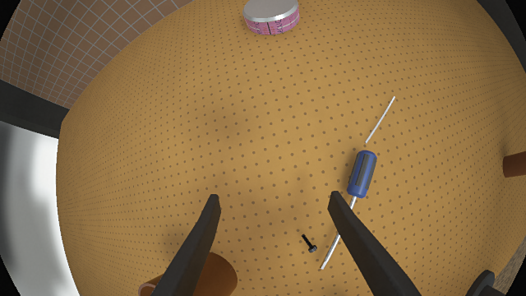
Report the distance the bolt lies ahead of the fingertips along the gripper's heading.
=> 0.5 inches
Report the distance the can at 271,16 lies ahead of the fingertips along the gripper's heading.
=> 5.8 inches
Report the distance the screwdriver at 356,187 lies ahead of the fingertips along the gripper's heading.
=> 1.0 inches
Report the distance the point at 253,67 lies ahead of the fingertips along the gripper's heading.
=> 5.9 inches
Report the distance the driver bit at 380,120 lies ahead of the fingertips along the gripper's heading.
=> 2.7 inches
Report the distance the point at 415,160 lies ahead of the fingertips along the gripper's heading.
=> 1.4 inches
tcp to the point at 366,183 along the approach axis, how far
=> 0.9 inches
